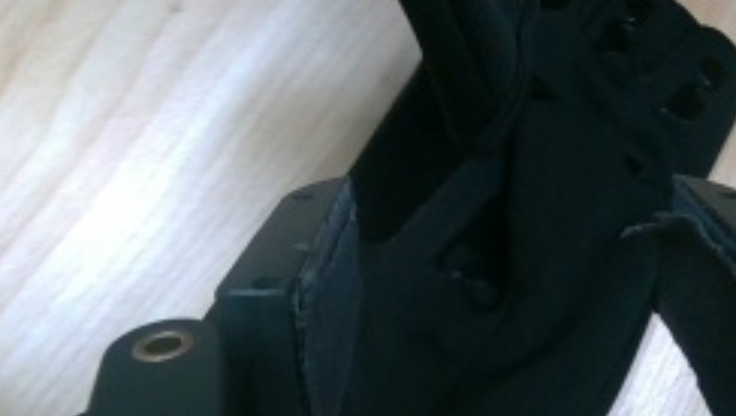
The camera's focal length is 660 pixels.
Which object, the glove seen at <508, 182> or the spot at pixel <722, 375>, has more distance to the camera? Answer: The glove seen at <508, 182> is more distant.
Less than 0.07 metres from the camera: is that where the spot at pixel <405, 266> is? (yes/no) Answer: no
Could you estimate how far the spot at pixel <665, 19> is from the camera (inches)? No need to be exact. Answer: That's 8 inches.
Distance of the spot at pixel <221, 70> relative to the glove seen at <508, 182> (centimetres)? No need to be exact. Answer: Somewhere around 10 centimetres.
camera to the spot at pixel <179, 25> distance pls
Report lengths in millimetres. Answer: Its depth is about 217 millimetres.
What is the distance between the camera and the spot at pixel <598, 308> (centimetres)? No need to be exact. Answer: Depth: 17 centimetres.
